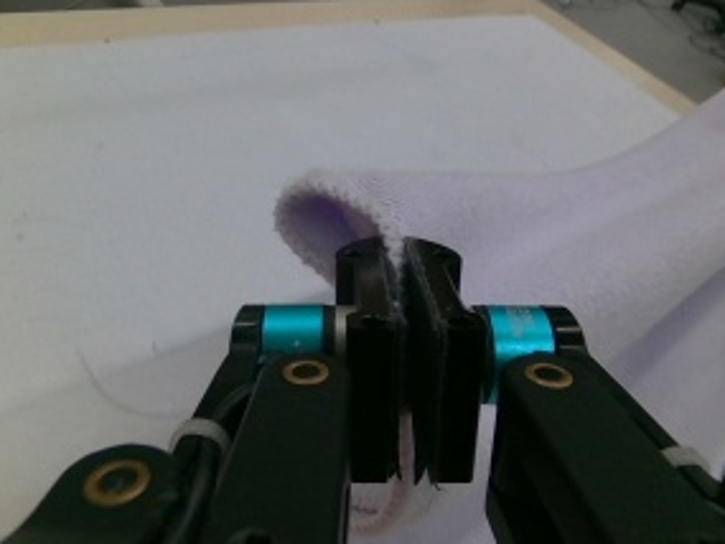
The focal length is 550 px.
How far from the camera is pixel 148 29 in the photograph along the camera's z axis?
13.56 inches

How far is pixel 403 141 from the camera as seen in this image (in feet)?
1.042

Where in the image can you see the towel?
[614,232]

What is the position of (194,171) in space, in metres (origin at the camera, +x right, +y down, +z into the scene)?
(-0.078, -0.047, 0.254)

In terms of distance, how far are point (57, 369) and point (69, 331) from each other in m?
0.015

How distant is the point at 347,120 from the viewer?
1.038 feet

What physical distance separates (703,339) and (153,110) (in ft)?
0.970

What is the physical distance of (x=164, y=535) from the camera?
51 millimetres

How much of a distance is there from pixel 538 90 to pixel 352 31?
0.144 m

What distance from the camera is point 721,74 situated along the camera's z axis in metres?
2.521

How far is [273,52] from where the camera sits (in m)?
0.346

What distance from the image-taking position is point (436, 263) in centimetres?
9.9

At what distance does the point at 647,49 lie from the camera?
248.3 centimetres

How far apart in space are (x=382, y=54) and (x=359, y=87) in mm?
55

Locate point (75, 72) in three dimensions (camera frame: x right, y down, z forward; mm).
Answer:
(-150, -104, 278)

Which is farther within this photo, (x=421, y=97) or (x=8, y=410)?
(x=421, y=97)

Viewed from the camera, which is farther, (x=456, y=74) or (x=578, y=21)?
(x=578, y=21)

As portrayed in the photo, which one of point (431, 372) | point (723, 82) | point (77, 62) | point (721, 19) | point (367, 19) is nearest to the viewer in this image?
point (431, 372)
